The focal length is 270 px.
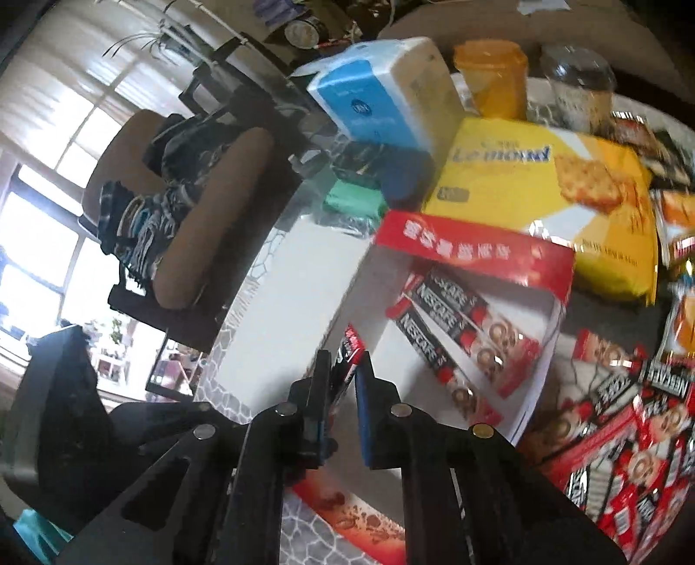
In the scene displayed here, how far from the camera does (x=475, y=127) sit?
0.214 metres

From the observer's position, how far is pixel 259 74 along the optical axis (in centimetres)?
106.1

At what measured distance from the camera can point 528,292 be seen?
0.187m

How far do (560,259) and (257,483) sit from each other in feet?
0.602

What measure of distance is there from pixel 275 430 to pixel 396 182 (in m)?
0.226

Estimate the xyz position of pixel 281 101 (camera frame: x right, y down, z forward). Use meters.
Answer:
(-0.307, -0.947, 1.089)

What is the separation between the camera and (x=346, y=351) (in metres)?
0.119

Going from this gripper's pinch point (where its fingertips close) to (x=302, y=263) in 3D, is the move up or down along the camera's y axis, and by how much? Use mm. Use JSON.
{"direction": "up", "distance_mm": 58}

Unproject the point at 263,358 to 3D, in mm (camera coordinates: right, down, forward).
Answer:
(-67, 59, 215)

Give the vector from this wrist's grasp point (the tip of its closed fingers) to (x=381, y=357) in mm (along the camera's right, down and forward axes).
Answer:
(37, 30, 123)

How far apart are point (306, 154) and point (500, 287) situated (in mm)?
302

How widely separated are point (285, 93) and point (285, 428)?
1423mm

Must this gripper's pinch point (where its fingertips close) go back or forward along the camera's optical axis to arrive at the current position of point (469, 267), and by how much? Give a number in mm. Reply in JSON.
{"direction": "forward", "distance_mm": 34}

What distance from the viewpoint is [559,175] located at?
0.144 m

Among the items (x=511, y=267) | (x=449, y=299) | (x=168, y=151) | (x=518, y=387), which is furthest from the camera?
(x=168, y=151)

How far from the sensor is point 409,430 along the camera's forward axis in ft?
0.227

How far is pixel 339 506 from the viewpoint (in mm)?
141

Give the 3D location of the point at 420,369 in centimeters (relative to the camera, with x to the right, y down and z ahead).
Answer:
(7.0, 7.2, 22.4)

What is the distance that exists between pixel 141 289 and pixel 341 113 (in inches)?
34.86

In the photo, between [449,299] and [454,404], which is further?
[449,299]

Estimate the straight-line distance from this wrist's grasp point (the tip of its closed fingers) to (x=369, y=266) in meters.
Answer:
0.112

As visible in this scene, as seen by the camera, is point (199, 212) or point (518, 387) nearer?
point (518, 387)

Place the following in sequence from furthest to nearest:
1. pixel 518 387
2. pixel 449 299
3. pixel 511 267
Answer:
pixel 449 299
pixel 518 387
pixel 511 267

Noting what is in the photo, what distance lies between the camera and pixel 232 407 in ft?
1.141

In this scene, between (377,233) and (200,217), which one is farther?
(200,217)

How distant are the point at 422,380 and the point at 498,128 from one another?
255mm

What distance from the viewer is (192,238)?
0.758m
